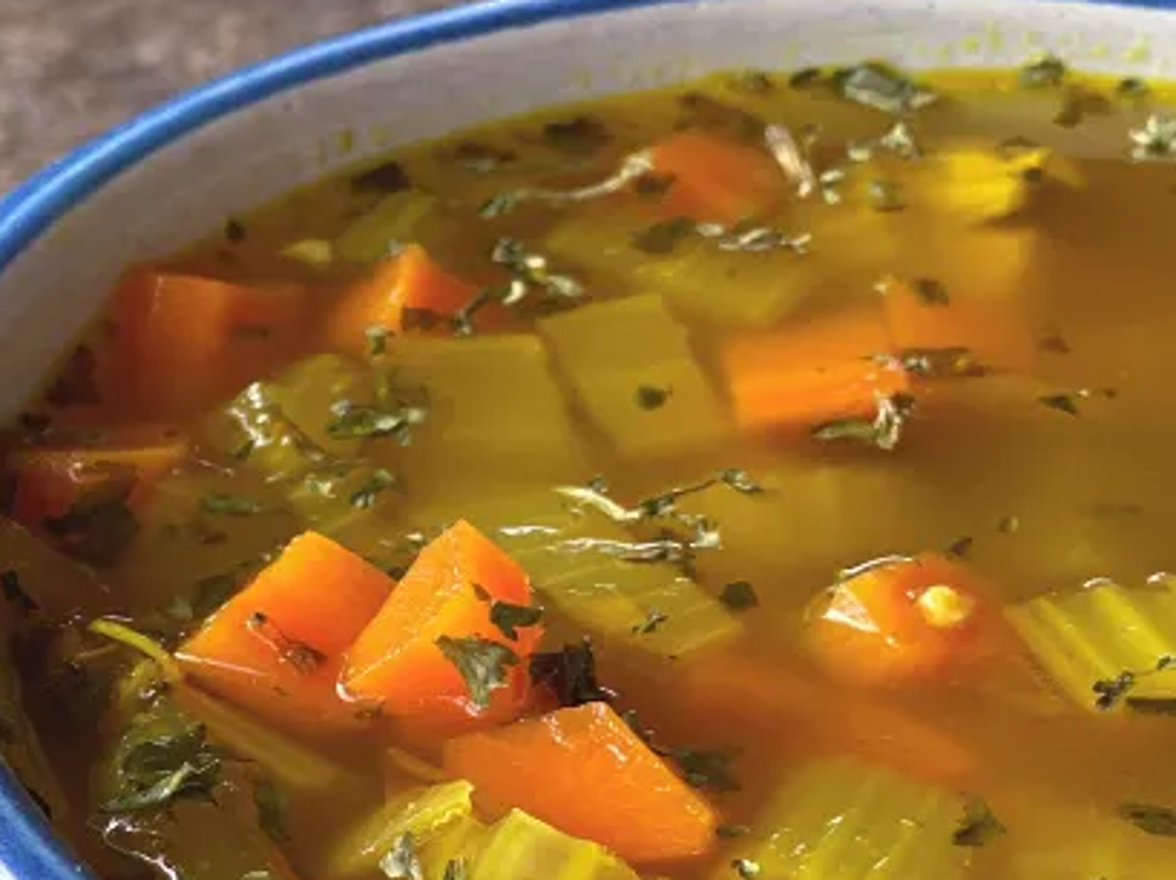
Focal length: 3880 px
- the carrot chunk near (806, 717) max extent: 2.3 centimetres.
- the carrot chunk near (806, 717) depth value: 28.1 centimetres.
